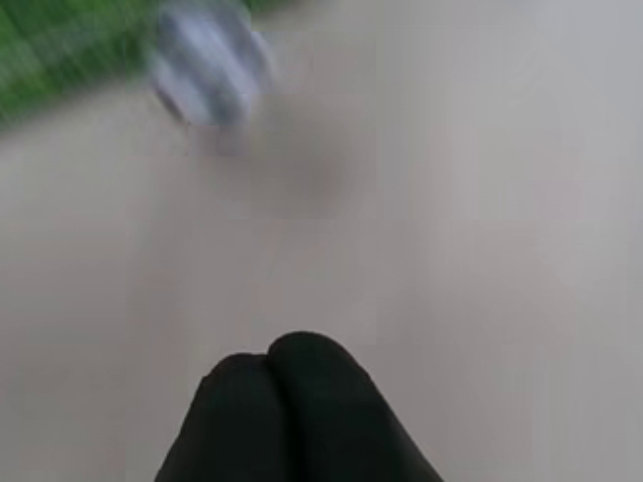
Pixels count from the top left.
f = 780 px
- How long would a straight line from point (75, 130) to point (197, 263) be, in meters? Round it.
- roughly 0.04 m
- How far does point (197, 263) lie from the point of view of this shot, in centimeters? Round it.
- roughly 15 cm
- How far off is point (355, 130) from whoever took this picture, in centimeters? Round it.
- roughly 17 cm
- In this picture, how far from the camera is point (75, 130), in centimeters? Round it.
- roughly 16 cm
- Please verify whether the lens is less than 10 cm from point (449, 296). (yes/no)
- no
